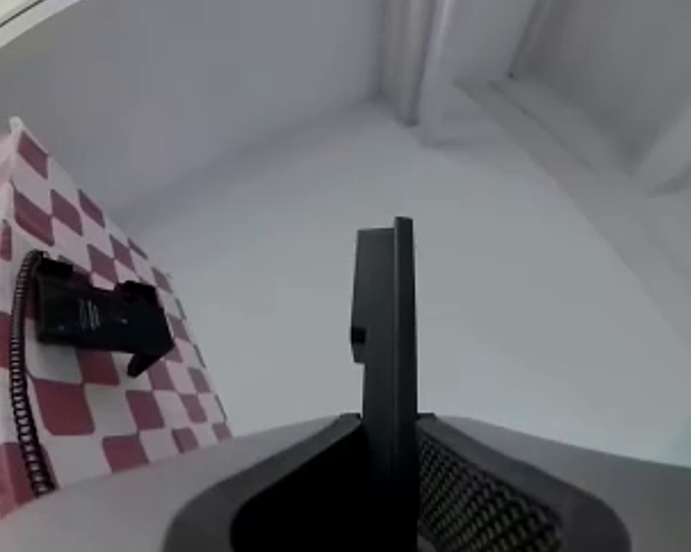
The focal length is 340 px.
Q1. Nearer to camera: the black telephone located at <101, 320>, or pixel <473, 252>?
[1] the black telephone located at <101, 320> [2] pixel <473, 252>
A1. 1

Q2. What depth does the camera see pixel <434, 295> at?
[1] 283cm [2] 154cm
A2. 2

Q3. How far does the camera sit from pixel <251, 379>?
[1] 286cm [2] 143cm
A3. 2

Q4. Is pixel <160, 135> in front of pixel <388, 115>, as seen from the camera?
[1] Yes [2] No
A4. 1

Q5. How far back from the lens is pixel <439, 252>?
[1] 308cm [2] 163cm [3] 45cm [4] 86cm
A5. 2

Q6. What's the depth of pixel <687, 94> in this frame?
[1] 90cm [2] 137cm [3] 59cm [4] 38cm
A6. 2

